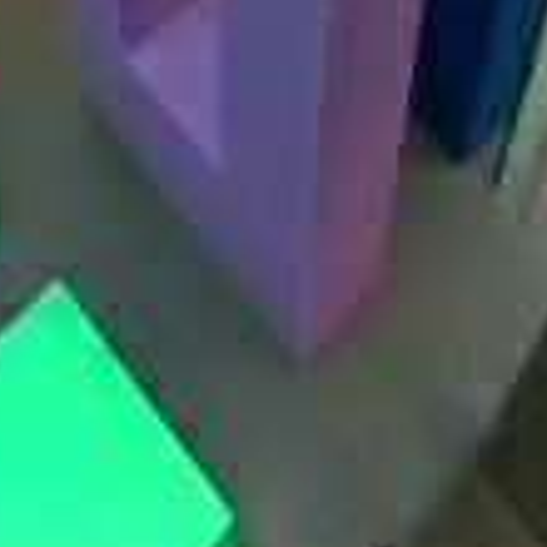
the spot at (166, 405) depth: 20 cm
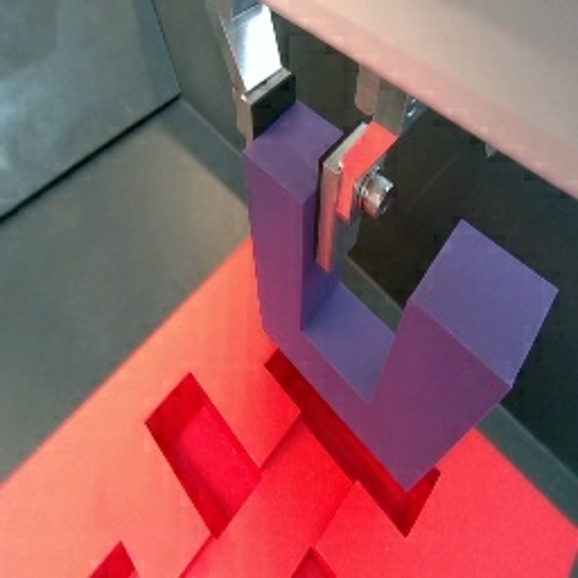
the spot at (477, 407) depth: 11 cm
